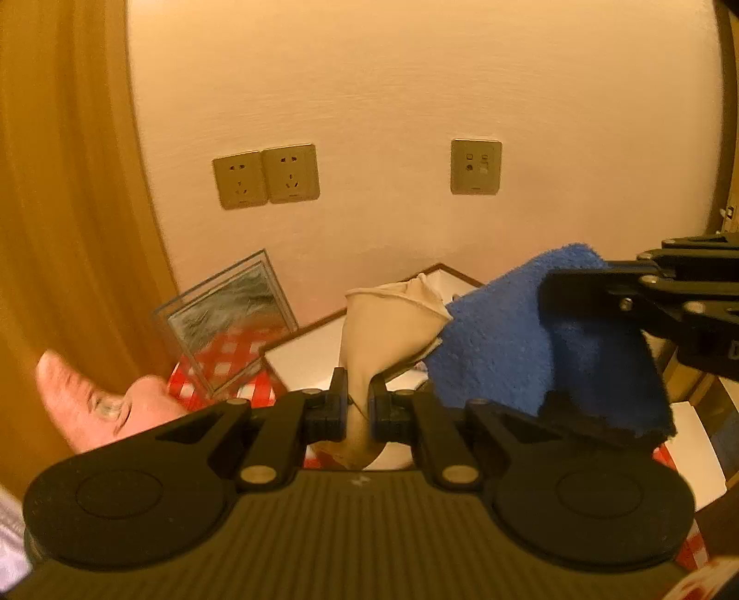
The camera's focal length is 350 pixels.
What's the distance from my viewpoint to the point at column 518, row 124?
A: 23 cm
B: 12 cm
C: 94 cm
D: 47 cm
-> D
what depth is the point at column 293, row 344 at
A: 28 cm
B: 46 cm
-> B
Which of these two is further from the camera: the point at column 360, row 320, the point at column 233, row 446?
A: the point at column 360, row 320
B: the point at column 233, row 446
-> A
What is the distance between the point at column 233, row 446 and the point at column 452, row 33, measured point to point?
A: 56 cm
B: 183 cm
C: 101 cm
-> A
Tell me the distance from the viewpoint to the point at column 561, row 525. Round it.
-> 4 cm
How far away does the point at column 584, row 99 sit from the point where this was shot?
A: 10 cm
B: 89 cm
C: 21 cm
D: 43 cm
-> D
Give me the direct distance from the point at column 584, row 99 to the point at column 293, row 344.
A: 120 cm
B: 63 cm
-> B
